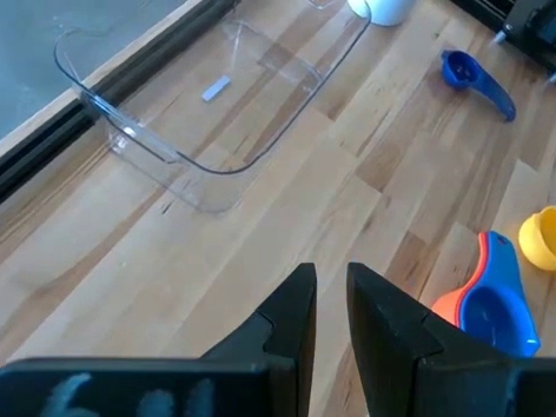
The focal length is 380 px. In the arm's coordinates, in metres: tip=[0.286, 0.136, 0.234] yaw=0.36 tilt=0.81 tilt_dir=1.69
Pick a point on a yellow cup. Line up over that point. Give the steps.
Yellow cup: pixel (555, 237)
Spot straight below the gripper: (245, 354)
Gap right in the image ≈ 0.353 m
Gap up in the image ≈ 0.133 m
Image right, in the arm's axes = (cos(yaw), sin(yaw)) = (cos(0.36), sin(0.36)) = (0.936, 0.352)
Image up, in the arm's axes = (-sin(yaw), cos(yaw)) = (-0.352, 0.936)
Move = gap right × image right + gap up × image up = 0.353 × (0.936, 0.352) + 0.133 × (-0.352, 0.936) = (0.284, 0.249) m
Goal = tip + move = (0.286, 0.136) + (0.284, 0.249) = (0.570, 0.385) m
Length of the move = √(0.284² + 0.249²) = 0.378 m
Lined up to begin with (within 0.02 m)? 0.378 ≥ 0.02, so no
